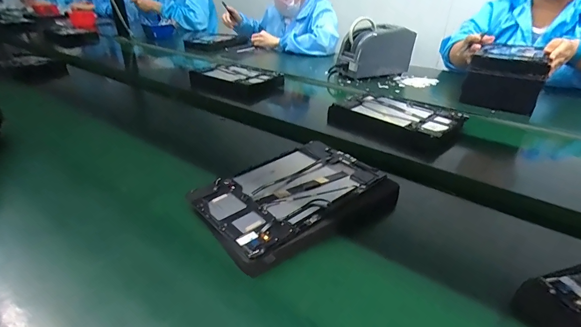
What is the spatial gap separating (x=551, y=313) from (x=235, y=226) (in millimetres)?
316

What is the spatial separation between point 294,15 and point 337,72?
1.828 ft

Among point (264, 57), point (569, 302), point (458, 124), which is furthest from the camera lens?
point (264, 57)

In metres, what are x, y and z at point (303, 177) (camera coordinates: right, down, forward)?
(0.018, 0.021, 0.470)

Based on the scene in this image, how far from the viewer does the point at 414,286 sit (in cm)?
33.8

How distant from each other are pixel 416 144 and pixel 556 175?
688mm

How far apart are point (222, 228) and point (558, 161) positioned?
3.657ft

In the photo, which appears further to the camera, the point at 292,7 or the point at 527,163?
the point at 292,7

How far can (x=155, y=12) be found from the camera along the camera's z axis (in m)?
1.920

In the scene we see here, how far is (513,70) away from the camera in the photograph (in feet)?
2.500

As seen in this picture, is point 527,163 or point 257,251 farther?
point 527,163

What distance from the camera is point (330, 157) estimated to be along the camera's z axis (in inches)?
20.32

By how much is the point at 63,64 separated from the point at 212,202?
123.0cm

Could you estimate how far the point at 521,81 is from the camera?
0.750 metres

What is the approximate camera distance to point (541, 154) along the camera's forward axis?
1.047 metres

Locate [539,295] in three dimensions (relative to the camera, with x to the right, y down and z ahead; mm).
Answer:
(233, 124, 306)

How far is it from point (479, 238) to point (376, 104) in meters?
0.415

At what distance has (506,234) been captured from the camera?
77.0 cm

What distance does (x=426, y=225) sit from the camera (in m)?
0.815

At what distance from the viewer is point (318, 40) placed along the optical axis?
1.277 m

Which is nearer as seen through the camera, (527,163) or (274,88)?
(274,88)

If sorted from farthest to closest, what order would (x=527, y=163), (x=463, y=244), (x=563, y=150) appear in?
(x=527, y=163)
(x=563, y=150)
(x=463, y=244)

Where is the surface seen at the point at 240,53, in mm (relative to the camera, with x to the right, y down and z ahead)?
(-222, -491, 1459)
